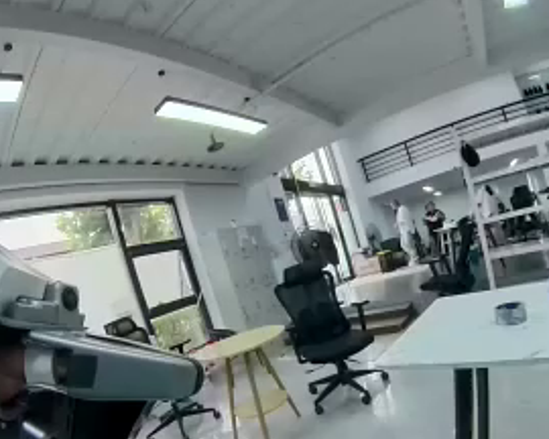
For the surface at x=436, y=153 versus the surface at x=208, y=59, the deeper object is the surface at x=436, y=153.
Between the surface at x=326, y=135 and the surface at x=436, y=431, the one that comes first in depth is the surface at x=436, y=431.
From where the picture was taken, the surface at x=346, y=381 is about 2.0 metres away.
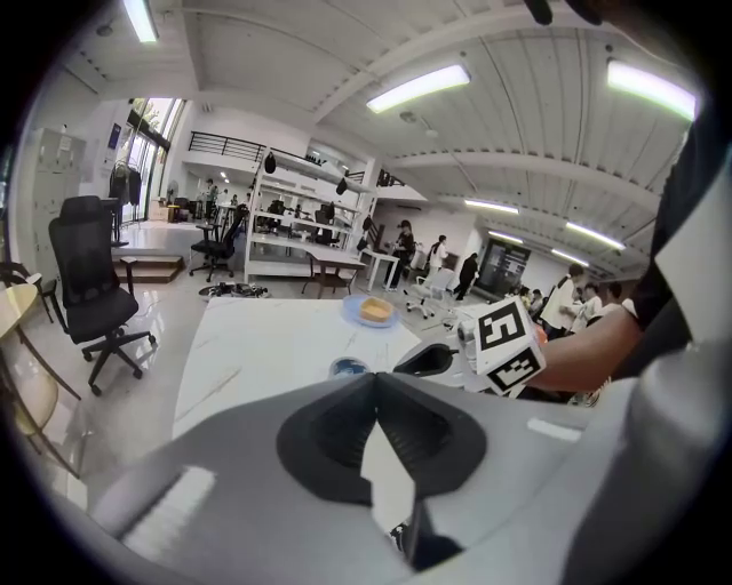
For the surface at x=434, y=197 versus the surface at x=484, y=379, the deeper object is the surface at x=434, y=197.
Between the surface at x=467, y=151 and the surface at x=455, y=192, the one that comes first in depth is the surface at x=467, y=151.
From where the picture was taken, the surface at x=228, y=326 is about 0.4 metres away.
